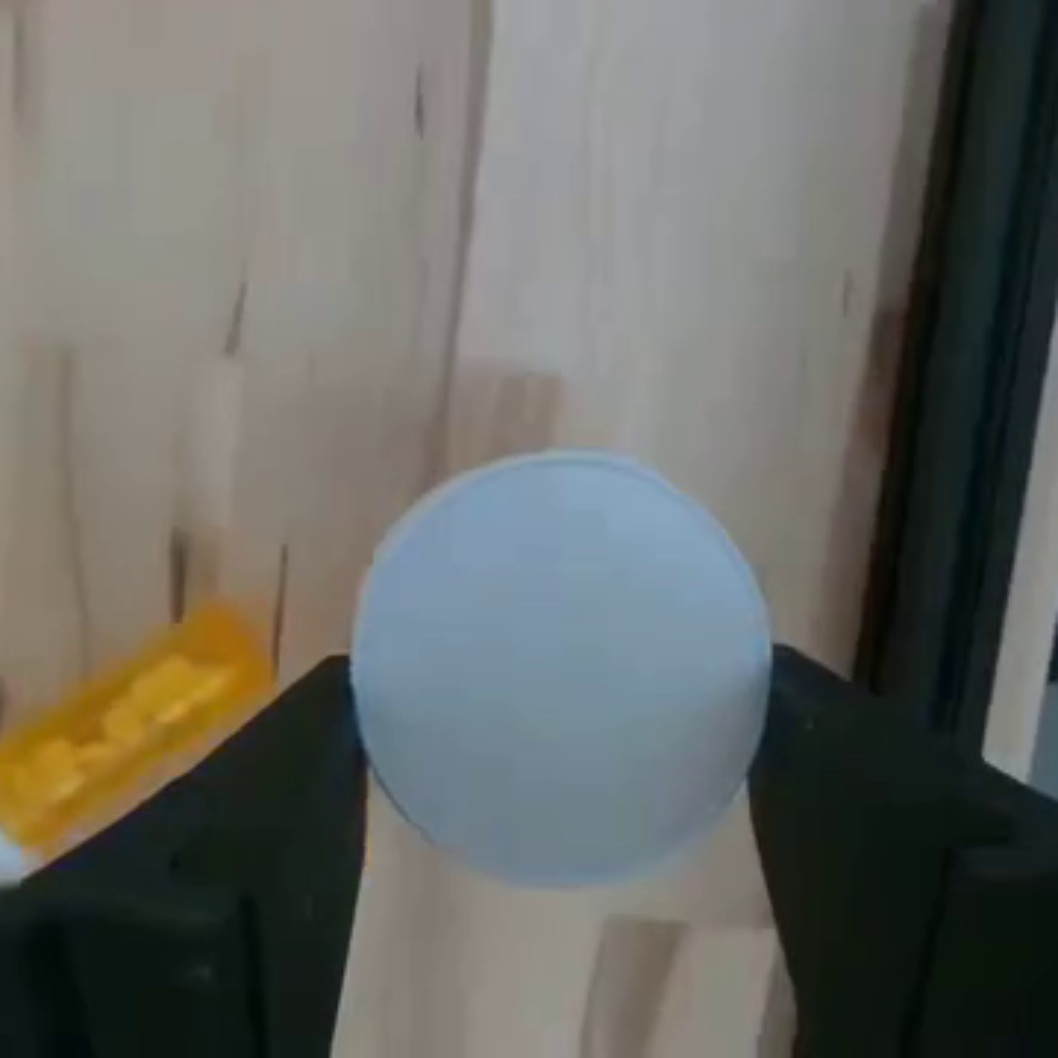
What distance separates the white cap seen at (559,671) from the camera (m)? 0.094m
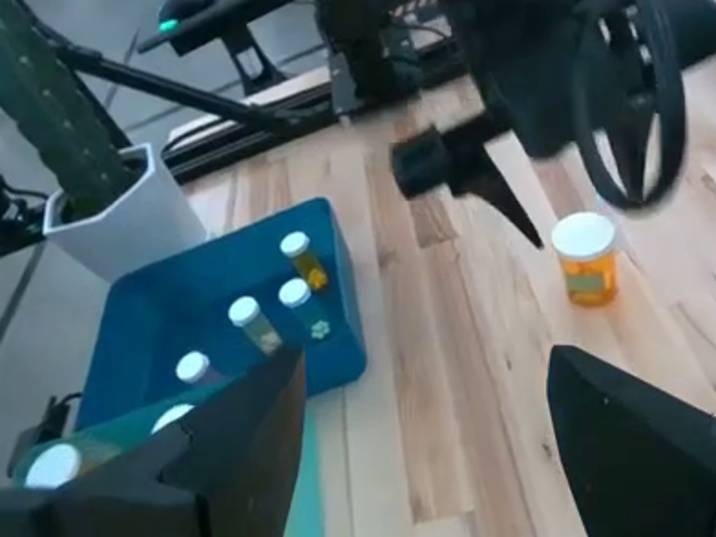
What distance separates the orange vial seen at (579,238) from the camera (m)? 0.433m
